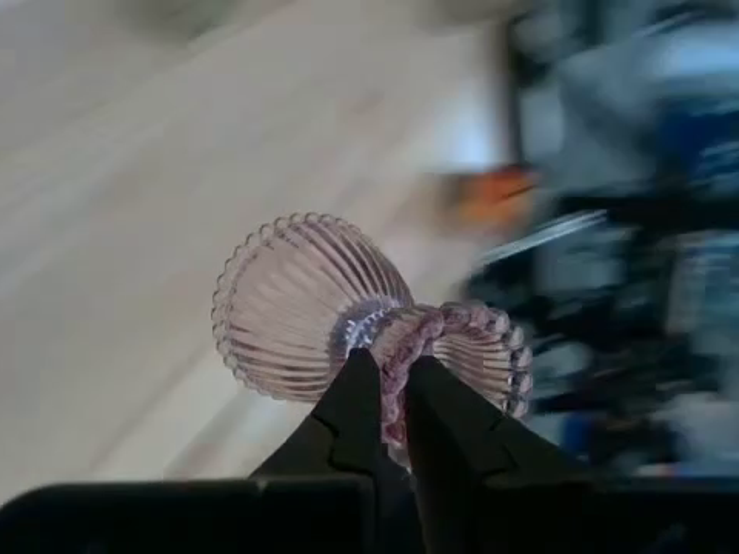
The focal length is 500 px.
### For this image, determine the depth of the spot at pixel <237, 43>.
29.1 cm

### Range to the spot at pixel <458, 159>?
58.8 cm

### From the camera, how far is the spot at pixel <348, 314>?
13.4 cm

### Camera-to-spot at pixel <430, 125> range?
51.5 cm

